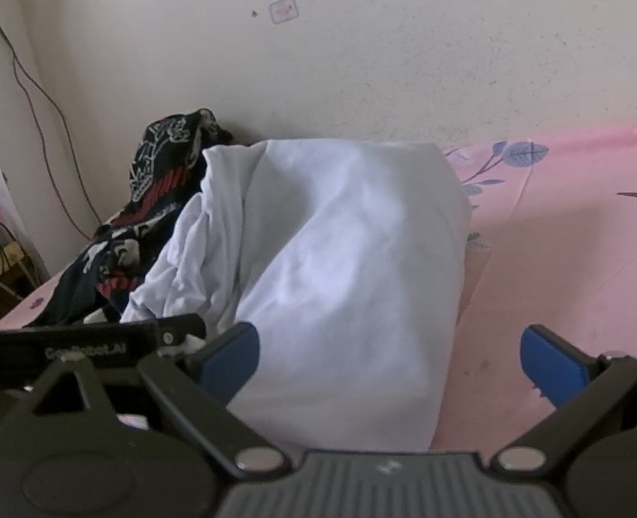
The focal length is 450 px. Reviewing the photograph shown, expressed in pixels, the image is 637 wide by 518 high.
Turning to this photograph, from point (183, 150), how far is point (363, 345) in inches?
15.01

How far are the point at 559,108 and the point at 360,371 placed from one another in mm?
336

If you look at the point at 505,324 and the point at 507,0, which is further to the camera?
the point at 507,0

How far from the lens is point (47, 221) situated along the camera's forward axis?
0.76 m

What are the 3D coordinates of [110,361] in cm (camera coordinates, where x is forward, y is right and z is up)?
(16.2, -8.4, -4.1)

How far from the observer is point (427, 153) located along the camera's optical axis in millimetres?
250

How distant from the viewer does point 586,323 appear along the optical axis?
0.591 ft

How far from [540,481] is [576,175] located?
13.36 inches

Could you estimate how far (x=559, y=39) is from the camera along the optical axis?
0.32 m

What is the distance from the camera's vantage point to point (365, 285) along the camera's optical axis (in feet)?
0.62

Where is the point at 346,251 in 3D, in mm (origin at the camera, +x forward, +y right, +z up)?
(208, 13, 4)

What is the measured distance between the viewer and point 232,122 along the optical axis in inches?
21.64

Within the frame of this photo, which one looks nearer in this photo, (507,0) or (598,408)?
(598,408)

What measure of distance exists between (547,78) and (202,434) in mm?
408

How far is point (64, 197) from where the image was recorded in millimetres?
779

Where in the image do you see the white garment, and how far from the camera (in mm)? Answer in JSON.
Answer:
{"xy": [355, 266], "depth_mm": 197}

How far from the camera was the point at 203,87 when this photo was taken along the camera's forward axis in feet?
1.78

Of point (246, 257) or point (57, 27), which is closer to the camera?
point (246, 257)
